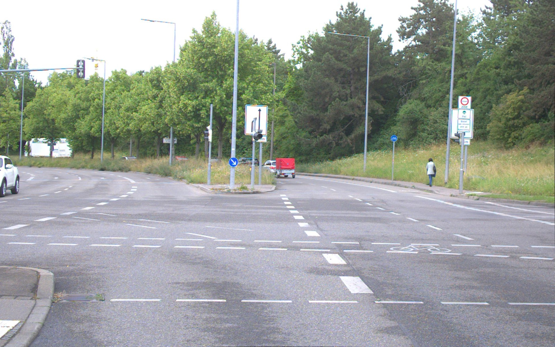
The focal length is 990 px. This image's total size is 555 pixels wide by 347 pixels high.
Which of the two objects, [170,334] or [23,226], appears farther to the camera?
[23,226]

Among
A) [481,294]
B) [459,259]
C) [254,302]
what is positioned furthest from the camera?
[459,259]

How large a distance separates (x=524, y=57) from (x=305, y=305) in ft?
215

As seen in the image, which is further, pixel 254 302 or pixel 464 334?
pixel 254 302

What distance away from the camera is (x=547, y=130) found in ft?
224

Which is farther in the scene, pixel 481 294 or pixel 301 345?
pixel 481 294

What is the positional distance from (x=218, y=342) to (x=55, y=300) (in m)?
2.77

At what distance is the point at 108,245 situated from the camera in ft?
54.1

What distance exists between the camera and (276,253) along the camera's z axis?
15670mm

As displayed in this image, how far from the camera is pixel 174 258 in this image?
47.5 ft

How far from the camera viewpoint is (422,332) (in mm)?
8679

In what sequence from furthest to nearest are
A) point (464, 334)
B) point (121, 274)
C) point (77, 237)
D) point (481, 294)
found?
1. point (77, 237)
2. point (121, 274)
3. point (481, 294)
4. point (464, 334)

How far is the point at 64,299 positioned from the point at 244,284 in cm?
227

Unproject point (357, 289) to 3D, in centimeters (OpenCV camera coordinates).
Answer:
(93, 136, 1135)

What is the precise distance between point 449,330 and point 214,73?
54.9 m

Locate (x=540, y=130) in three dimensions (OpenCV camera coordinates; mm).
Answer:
(18566, -2758, 69500)

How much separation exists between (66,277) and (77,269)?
1.03 metres

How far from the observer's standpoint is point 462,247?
685 inches

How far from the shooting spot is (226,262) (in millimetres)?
14176

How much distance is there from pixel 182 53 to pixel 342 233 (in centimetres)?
5373

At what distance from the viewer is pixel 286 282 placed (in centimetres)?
1182

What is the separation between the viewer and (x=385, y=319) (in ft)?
30.4

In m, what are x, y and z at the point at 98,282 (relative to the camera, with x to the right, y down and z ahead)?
(-2.08, 1.31, 11.64)
